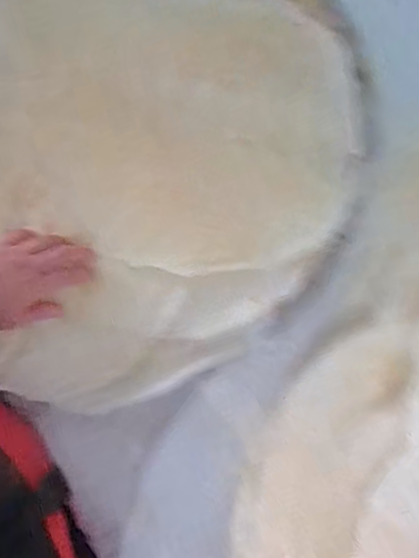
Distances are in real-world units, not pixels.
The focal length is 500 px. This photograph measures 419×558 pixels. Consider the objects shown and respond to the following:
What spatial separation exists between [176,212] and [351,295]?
0.697ft

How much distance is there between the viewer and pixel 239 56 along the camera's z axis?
0.593 m

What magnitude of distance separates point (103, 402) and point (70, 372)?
46 mm

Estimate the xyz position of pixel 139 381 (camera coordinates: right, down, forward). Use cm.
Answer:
(-7.5, 10.5, 51.9)

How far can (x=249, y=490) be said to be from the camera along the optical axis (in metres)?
0.537

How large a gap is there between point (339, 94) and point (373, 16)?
11.1cm

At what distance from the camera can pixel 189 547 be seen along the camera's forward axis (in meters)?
0.535

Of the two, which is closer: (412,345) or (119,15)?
(412,345)

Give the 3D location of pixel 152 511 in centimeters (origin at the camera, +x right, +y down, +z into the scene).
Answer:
(-6.4, 24.4, 54.1)

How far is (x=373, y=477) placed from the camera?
51.0 centimetres

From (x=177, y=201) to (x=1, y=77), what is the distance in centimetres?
26.0

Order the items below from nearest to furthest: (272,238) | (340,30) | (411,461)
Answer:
(411,461) → (272,238) → (340,30)

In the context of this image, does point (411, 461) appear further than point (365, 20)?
No

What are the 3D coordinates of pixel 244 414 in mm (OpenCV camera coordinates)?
(32, 140, 545)

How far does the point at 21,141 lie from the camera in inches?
21.69

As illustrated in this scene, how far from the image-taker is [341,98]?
0.609m

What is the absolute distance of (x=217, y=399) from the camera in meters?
0.546

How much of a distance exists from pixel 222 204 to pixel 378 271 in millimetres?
186

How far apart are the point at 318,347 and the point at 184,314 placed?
14.6 centimetres

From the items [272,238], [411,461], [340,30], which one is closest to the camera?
[411,461]

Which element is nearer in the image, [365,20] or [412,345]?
[412,345]

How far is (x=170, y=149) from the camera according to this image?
58.1 centimetres

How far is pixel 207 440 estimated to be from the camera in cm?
54.5
